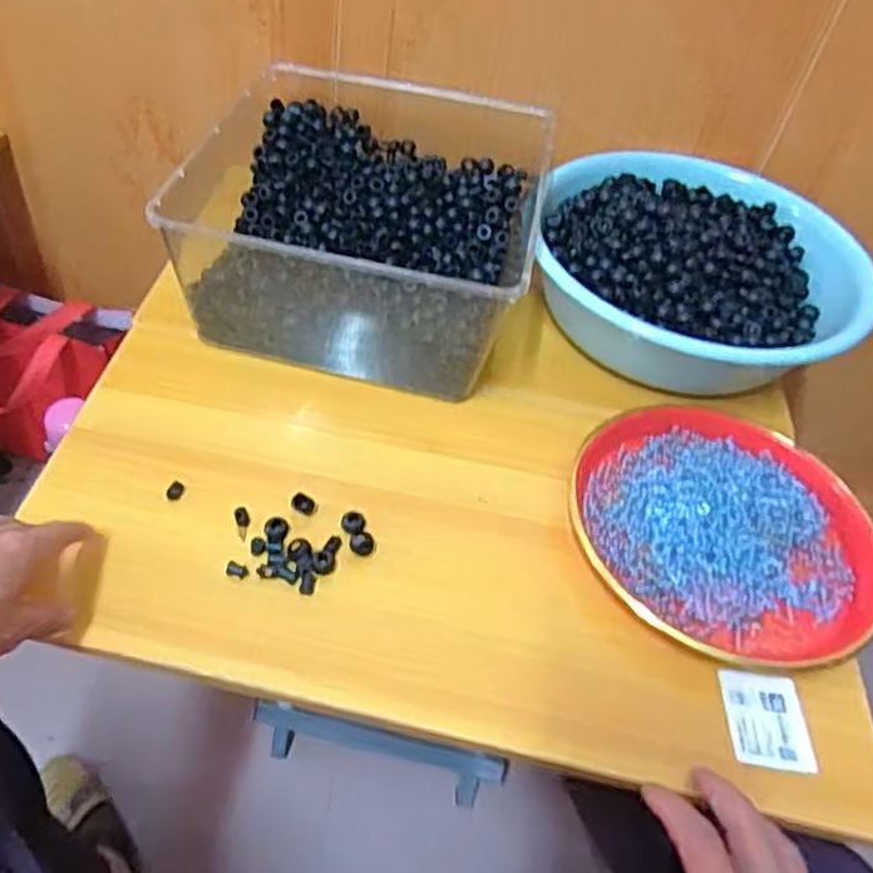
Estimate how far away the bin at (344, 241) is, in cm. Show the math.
Opposite edges: (150, 200), (531, 274)
Actual size ≈ 35.8 cm
Size in the image = √((531 − 150)² + (274 − 200)²) = 388 px
Focal length ≈ 770 px
Depth = focal length × actual size / size in the image = 770 × 35.8 / 388 = 71.0 cm
